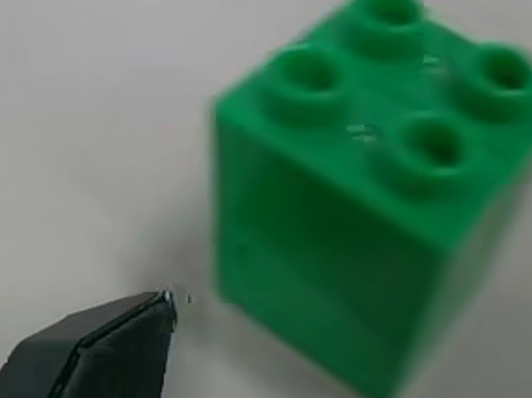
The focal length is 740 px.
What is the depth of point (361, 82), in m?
0.089
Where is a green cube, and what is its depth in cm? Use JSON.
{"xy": [378, 147], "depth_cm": 8.1}
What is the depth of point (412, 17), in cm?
9.5
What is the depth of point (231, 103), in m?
0.084
